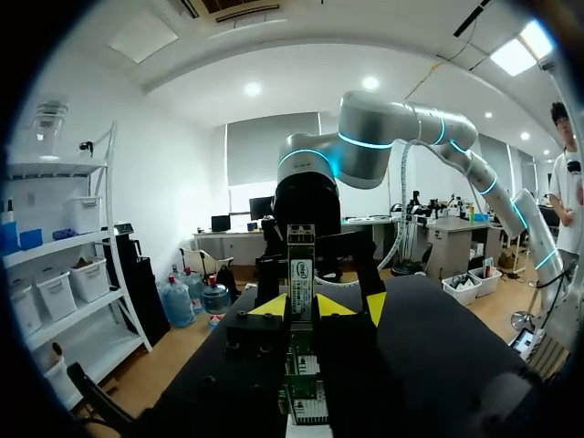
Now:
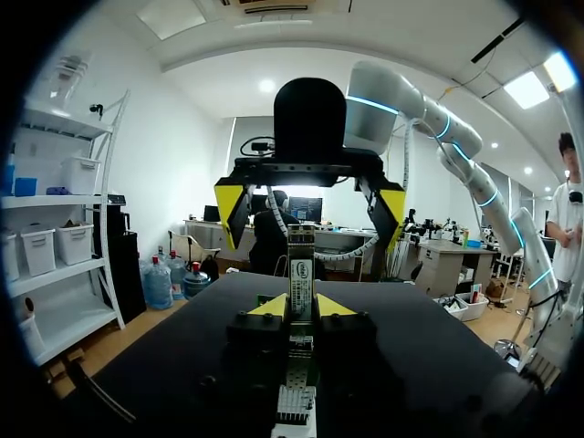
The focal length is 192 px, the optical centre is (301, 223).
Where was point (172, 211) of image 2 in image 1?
[179, 227]
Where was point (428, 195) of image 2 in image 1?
[429, 174]
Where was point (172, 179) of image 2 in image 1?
[175, 196]
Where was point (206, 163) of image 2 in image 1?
[205, 175]
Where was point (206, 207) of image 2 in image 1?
[212, 218]
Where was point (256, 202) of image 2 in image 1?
[262, 205]
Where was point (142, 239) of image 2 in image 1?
[156, 261]
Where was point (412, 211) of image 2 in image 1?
[416, 192]
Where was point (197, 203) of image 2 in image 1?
[203, 215]
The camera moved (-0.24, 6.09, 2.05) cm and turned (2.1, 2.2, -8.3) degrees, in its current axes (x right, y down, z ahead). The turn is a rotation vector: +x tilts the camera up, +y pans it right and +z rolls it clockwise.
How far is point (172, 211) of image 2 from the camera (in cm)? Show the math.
Match in image 1: (179, 227)
Lens distortion: too large to triangulate
Depth by eye ~ 214.8 cm
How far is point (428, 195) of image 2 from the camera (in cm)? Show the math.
Match in image 1: (429, 174)
Lens distortion: too large to triangulate
Depth by eye ~ 276.2 cm
